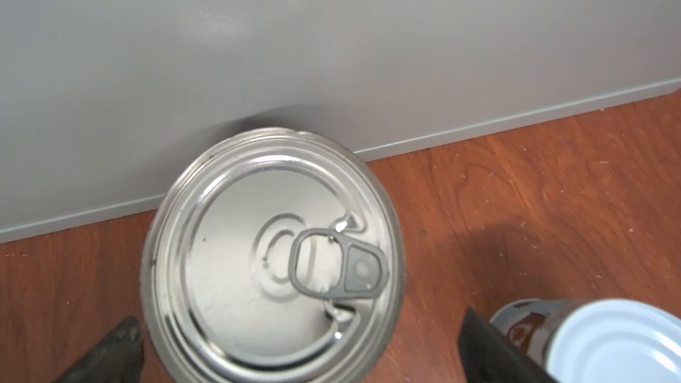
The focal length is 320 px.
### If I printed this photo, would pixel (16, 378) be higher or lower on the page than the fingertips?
lower

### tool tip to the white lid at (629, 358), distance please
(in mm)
139 mm

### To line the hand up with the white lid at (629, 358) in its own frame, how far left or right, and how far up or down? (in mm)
132 mm to the right, 40 mm down

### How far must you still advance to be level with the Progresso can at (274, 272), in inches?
0.7 in

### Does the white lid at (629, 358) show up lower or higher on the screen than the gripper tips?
lower

